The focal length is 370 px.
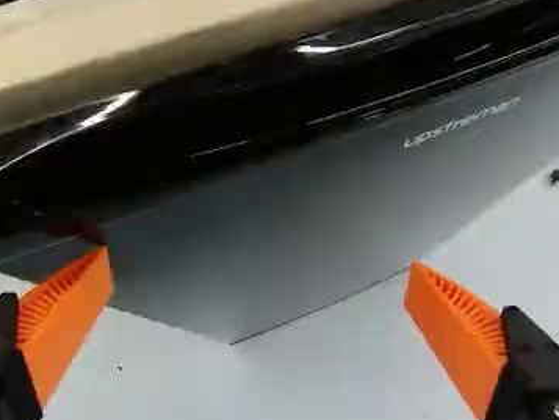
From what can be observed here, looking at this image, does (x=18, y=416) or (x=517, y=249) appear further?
(x=517, y=249)

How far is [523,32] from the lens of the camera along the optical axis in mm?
175

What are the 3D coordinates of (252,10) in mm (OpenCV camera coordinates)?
(-11, -83, 149)

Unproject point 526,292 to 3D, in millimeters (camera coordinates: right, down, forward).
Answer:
(576, 191, 916)

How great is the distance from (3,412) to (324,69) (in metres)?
0.162

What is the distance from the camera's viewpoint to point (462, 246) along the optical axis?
0.958 meters

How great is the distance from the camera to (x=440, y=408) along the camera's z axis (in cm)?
82.2

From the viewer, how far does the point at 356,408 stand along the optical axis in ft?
2.689

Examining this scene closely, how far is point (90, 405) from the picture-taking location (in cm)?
79.7

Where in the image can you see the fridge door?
(295, 223)

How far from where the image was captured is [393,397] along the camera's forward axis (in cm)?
82.8

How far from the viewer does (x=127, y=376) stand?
32.23 inches

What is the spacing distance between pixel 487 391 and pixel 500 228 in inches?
38.49

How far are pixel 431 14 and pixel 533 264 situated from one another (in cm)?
97.5

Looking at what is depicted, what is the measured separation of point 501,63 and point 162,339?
0.846m

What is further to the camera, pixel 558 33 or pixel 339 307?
pixel 339 307

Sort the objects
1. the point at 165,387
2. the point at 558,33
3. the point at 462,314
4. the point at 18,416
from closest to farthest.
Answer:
the point at 18,416 < the point at 462,314 < the point at 558,33 < the point at 165,387

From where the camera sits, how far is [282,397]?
82.1cm
